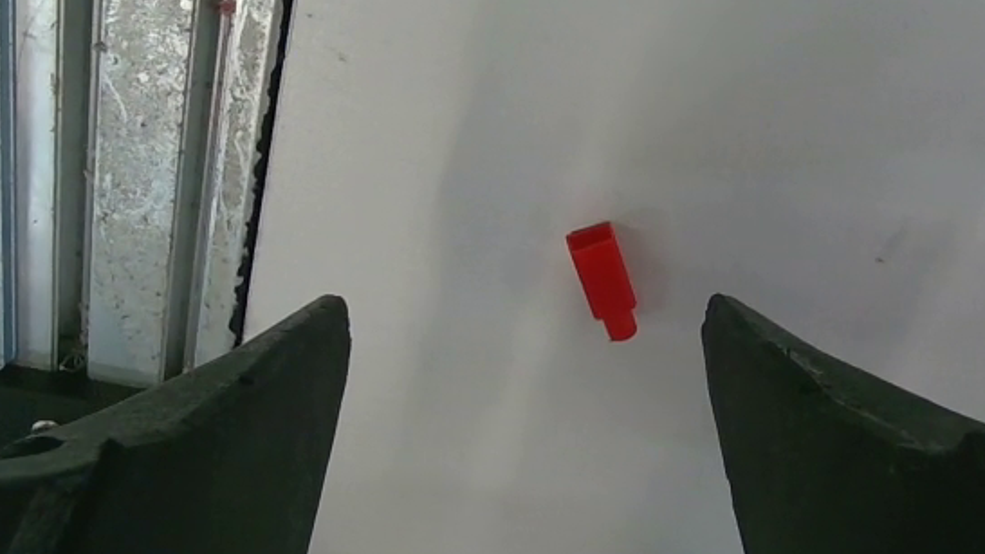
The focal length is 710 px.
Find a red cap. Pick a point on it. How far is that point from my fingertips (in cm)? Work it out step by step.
Where the fingertips would meet: pixel (525, 310), depth ≈ 14.9 cm
Red cap: pixel (594, 249), depth ≈ 19.2 cm
Ahead = object depth - fingertip depth = 19.2 - 14.9 = 4.3 cm
Right of the fingertips ≈ 1.8 cm
Down from the fingertips ≈ -1.2 cm
Distance = √(ahead² + right² + down²) = √(4.3² + 1.8² + (-1.2)²) = 4.8 cm
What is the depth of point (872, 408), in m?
0.09
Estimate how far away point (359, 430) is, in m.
0.22
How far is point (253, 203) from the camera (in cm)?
18.8
